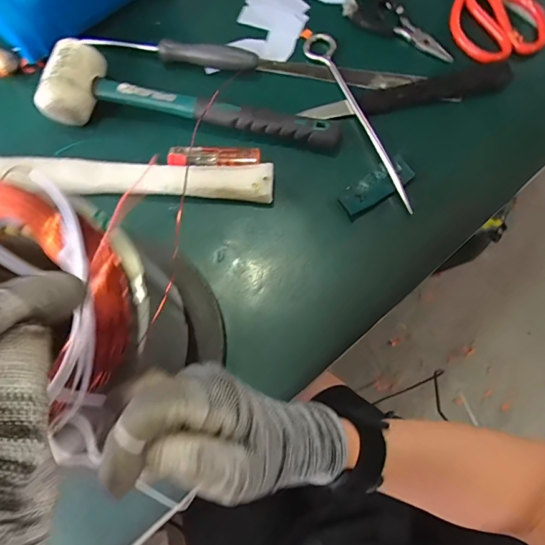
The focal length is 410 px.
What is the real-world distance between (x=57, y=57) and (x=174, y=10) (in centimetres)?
14.6

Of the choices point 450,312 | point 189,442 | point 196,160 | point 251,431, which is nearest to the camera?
point 189,442

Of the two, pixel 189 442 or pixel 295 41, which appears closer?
pixel 189 442

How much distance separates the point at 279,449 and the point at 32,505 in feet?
0.42

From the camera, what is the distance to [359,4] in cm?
43.2

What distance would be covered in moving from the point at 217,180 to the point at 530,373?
1.18 m

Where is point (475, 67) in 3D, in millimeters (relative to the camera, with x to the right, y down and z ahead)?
(208, -210, 422)

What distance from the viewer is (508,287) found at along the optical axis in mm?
1127

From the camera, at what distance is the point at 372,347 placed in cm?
106.7

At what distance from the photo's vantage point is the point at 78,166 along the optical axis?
38.1 centimetres

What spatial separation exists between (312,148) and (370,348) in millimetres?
770

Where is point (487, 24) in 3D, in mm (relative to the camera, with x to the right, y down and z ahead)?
(220, -254, 422)

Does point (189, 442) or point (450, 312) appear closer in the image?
point (189, 442)

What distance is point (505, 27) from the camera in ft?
1.35

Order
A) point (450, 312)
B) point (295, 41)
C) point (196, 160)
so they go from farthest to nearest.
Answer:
point (450, 312), point (295, 41), point (196, 160)

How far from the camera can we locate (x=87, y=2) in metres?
0.42

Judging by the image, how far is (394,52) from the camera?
0.42 meters

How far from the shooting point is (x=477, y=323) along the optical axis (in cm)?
116.4

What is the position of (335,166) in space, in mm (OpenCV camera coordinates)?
(62, -105, 406)

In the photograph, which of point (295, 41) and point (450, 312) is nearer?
point (295, 41)

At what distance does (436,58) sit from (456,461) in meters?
0.38

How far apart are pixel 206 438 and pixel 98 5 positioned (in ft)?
1.47

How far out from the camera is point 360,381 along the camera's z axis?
1.07 metres
